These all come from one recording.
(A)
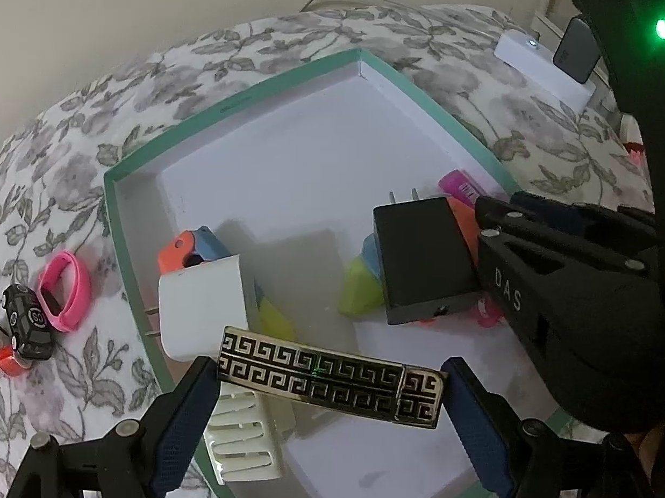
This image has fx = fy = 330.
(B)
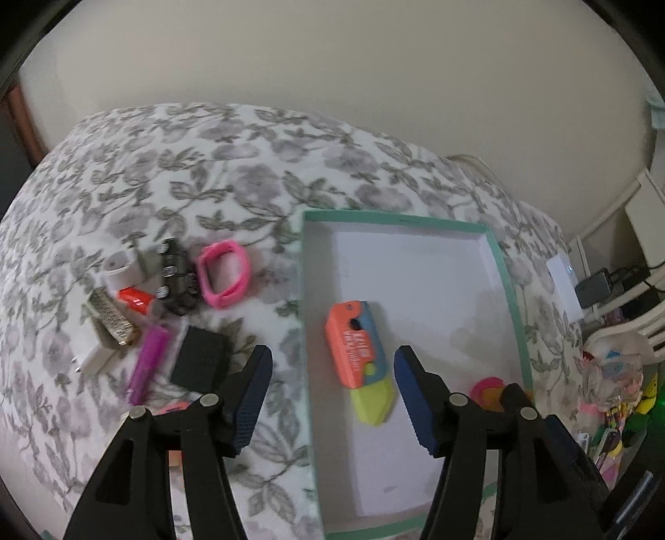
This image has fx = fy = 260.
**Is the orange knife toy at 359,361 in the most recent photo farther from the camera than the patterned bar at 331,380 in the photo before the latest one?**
Yep.

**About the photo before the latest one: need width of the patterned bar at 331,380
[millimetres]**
19 mm.

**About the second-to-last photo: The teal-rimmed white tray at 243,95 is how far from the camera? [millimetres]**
217 mm.

